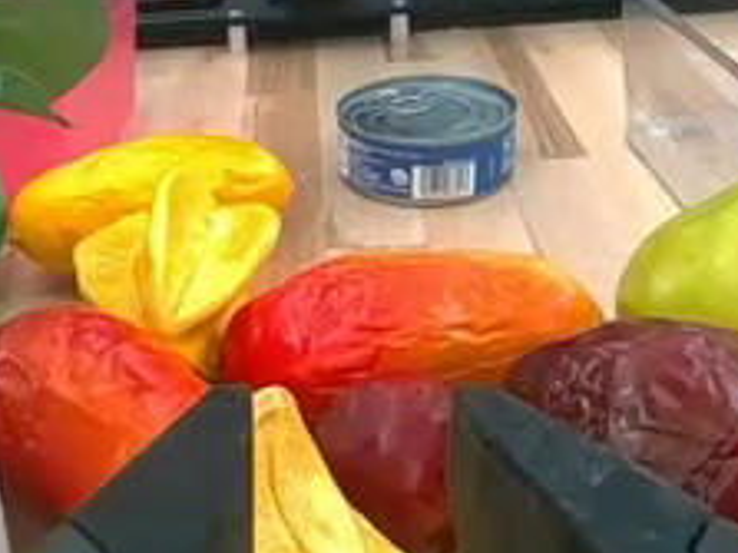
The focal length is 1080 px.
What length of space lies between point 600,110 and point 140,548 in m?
0.551

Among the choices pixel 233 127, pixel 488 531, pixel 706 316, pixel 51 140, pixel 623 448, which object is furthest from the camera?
pixel 233 127

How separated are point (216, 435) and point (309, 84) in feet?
1.848

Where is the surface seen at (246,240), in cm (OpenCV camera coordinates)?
(-4.4, -1.3, 37.2)

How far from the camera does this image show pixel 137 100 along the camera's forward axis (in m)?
0.628

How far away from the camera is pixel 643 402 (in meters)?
0.258

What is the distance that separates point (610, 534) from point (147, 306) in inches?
11.22

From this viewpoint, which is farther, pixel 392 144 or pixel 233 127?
pixel 233 127

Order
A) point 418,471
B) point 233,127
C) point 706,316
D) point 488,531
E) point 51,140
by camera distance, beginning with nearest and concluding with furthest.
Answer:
point 488,531 → point 418,471 → point 706,316 → point 51,140 → point 233,127

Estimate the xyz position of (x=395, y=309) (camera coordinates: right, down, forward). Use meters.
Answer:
(0.007, 0.010, 0.336)

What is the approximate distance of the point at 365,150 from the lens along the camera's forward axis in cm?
50.1

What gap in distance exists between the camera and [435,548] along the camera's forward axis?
29.7 cm

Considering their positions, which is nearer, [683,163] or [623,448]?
[623,448]

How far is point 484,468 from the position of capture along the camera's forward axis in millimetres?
93

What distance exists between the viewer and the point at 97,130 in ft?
1.724

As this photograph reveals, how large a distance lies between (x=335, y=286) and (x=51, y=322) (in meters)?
0.089

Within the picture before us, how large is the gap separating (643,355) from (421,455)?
63mm

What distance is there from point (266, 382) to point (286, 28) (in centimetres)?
42.6

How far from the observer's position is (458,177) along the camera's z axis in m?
0.497

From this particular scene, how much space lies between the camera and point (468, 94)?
0.535m

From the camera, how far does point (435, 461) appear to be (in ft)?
0.957

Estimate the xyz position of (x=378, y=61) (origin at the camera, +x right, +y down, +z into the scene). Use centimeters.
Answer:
(0.5, -13.4, 66.9)

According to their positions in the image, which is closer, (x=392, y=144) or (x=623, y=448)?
(x=623, y=448)
